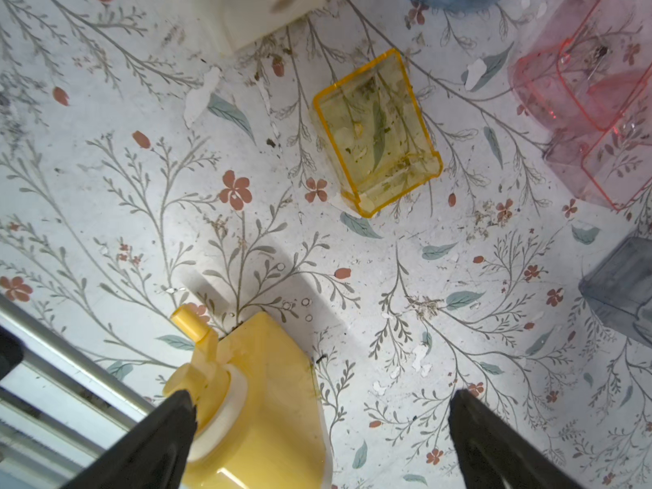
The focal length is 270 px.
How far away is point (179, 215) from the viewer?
153 millimetres

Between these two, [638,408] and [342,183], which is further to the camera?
[638,408]

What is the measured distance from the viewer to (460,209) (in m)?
0.18

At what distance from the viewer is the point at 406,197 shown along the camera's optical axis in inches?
6.85

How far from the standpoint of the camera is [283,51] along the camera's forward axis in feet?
0.45

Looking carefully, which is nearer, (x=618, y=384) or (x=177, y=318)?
(x=177, y=318)

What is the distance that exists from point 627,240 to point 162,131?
0.34 m

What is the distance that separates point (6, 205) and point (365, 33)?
0.20m

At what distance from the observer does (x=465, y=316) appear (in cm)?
21.2

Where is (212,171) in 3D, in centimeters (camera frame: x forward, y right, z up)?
(15.0, -6.2, 3.7)

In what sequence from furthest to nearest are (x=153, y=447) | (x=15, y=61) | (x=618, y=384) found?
(x=618, y=384), (x=15, y=61), (x=153, y=447)

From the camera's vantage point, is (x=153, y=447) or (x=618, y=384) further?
(x=618, y=384)

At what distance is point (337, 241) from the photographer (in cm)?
17.5

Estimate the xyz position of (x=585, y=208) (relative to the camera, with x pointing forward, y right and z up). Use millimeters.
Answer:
(201, 191, 25)

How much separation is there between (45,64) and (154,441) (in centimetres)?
15.9

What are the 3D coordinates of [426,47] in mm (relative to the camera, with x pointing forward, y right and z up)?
(149, 55, 101)

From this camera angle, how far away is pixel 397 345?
20.9 centimetres

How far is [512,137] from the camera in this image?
0.17m

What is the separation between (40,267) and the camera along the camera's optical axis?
0.488 feet

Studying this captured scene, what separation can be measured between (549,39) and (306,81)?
0.15 metres

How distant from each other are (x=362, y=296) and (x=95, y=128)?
0.17 meters

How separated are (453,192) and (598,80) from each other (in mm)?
111

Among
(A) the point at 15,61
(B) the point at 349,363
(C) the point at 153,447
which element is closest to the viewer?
(C) the point at 153,447
